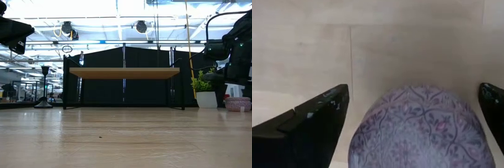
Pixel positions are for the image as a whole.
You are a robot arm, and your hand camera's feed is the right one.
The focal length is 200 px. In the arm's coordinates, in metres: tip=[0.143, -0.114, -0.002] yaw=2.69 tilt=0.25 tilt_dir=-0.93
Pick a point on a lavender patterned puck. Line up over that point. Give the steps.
Lavender patterned puck: at (420, 127)
Spot straight below the gripper: (412, 91)
Error right in the picture ≈ 0.008 m
Error up in the picture ≈ 0.003 m
Picture right, in the arm's axes = (cos(yaw), sin(yaw)) = (cos(2.69), sin(2.69)) = (-0.900, 0.436)
Picture up, in the arm's axes = (-sin(yaw), cos(yaw)) = (-0.436, -0.900)
Move = error right · picture right + error up · picture up = 0.008 · (-0.900, 0.436) + 0.003 · (-0.436, -0.900) = (-0.009, 0.001) m
Target = tip + move = (0.143, -0.114) + (-0.009, 0.001) = (0.134, -0.113) m
Distance to move = √((-0.009)² + 0.001²) = 0.009 m
Lined up before moving (within 0.02 m)? 0.009 < 0.02, so yes
